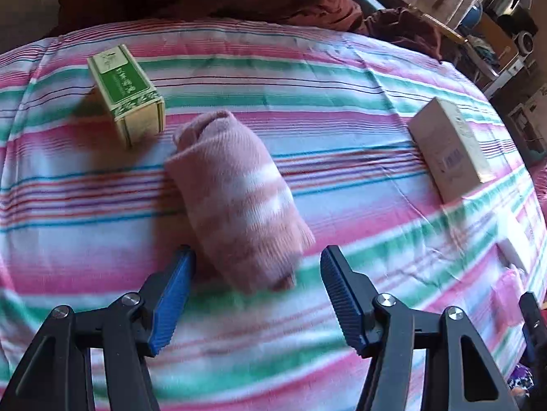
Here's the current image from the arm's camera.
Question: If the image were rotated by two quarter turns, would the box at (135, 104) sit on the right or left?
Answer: Right

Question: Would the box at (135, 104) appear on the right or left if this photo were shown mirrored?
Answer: Right

